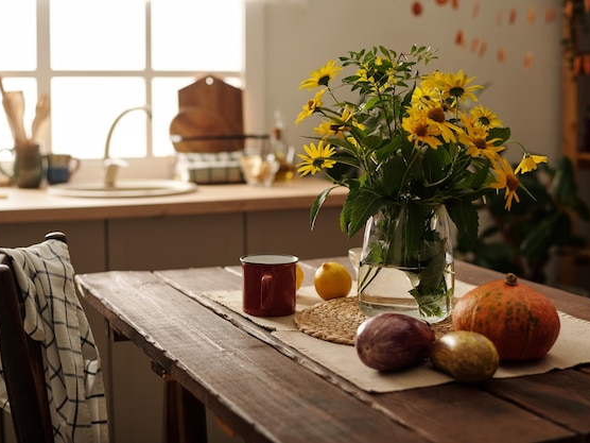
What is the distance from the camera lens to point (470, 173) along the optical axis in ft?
5.35

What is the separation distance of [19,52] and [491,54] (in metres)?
2.02

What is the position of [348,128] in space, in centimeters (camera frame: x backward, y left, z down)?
(-168, -9, -16)

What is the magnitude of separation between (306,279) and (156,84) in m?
1.87

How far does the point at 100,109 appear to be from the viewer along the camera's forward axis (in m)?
3.78

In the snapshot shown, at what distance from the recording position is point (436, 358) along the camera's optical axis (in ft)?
4.65

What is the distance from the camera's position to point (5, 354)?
4.98 ft

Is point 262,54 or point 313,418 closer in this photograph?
point 313,418

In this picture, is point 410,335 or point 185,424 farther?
point 185,424

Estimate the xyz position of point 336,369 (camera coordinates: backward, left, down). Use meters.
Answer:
(-1.45, -0.06, 0.22)

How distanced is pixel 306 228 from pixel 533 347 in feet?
6.28

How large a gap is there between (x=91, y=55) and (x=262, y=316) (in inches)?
88.1

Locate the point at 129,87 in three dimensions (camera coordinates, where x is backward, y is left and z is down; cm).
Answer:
(-381, 65, -52)

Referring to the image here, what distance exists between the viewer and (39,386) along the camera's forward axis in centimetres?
169

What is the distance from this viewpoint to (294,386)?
1376 millimetres

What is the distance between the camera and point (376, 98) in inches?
66.1

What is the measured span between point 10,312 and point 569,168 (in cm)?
302

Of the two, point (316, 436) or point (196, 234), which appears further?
point (196, 234)

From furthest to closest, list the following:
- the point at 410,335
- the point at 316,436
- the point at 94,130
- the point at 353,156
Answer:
the point at 94,130 > the point at 353,156 > the point at 410,335 > the point at 316,436

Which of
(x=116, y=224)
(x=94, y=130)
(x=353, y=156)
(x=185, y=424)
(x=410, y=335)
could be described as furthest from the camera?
(x=94, y=130)

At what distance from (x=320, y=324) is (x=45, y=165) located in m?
2.13

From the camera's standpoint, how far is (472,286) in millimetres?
2098

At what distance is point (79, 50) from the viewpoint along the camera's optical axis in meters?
3.72
